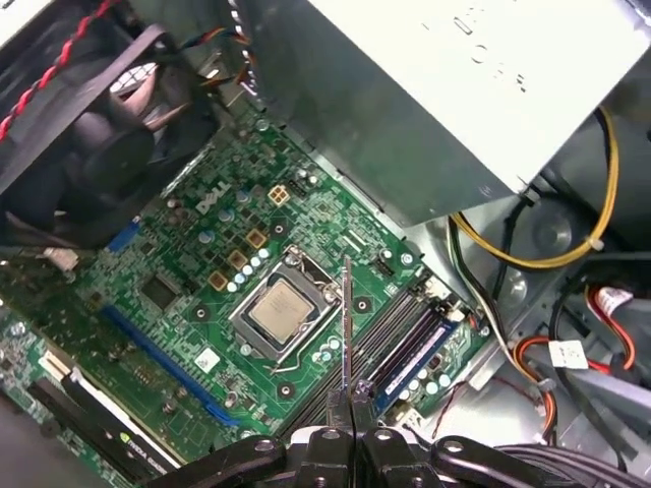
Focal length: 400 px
Camera-to-motherboard at (184,306) range? 262 mm
Compute the depth of the CPU socket at (280,310) in camera coordinates. 260 mm
Looking at this photo, what's the depth of the spot at (178,108)? 186 mm
How far is the spot at (221,438) from where the picture was taken? 247 mm
